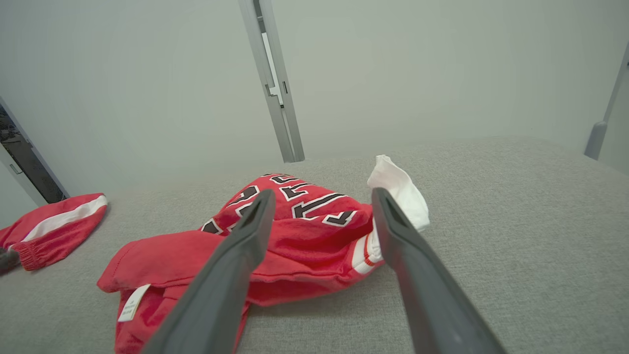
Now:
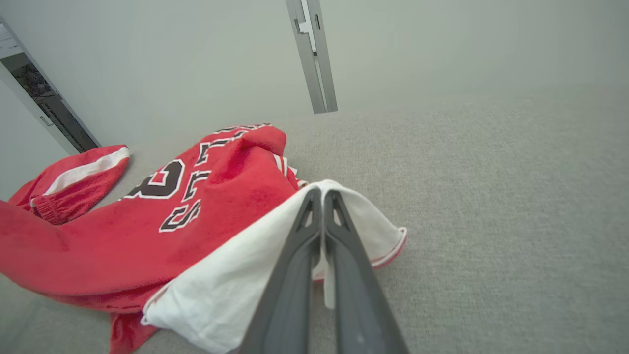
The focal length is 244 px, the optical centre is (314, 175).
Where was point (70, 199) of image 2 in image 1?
[49, 245]
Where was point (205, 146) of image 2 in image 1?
moved
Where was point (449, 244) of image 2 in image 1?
hidden
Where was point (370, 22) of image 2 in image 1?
[328, 88]
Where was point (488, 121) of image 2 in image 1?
[414, 169]
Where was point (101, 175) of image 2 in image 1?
[81, 222]
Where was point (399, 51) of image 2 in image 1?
[353, 111]
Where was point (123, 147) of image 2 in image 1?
[100, 196]
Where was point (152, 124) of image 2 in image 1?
[124, 172]
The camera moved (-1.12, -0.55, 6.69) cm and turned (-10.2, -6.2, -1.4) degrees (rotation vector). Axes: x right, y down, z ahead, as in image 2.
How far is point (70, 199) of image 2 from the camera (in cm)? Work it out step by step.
Match in image 1: (49, 245)
Lens distortion: too large to triangulate
Depth by eye ≈ 33.4 cm
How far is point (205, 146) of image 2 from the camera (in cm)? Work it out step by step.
Match in image 1: it moved, so can't triangulate
Depth by eye ≈ 22.7 cm
